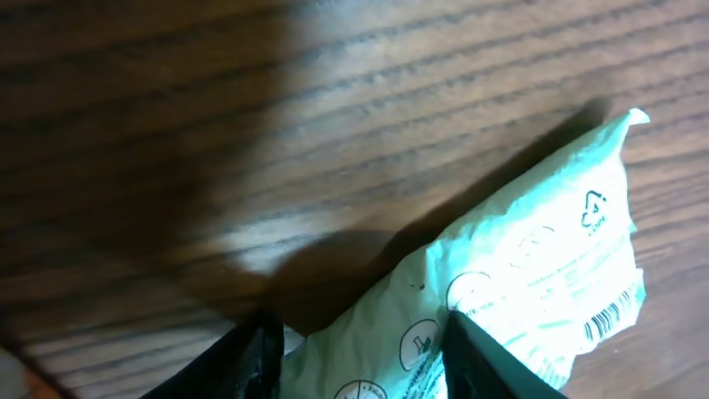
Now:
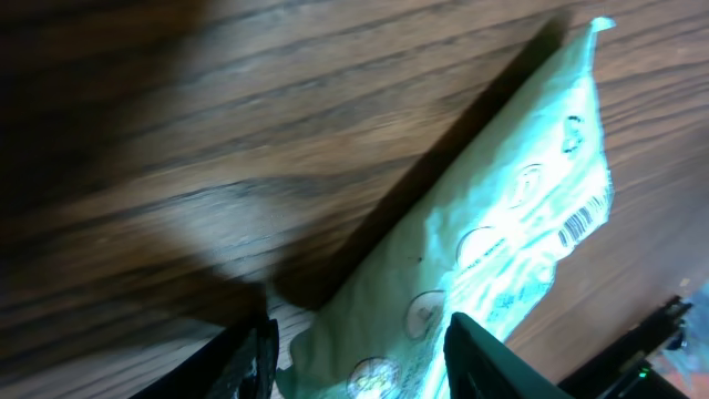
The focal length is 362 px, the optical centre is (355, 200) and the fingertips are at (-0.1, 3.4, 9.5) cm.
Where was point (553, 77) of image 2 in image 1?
[582, 151]
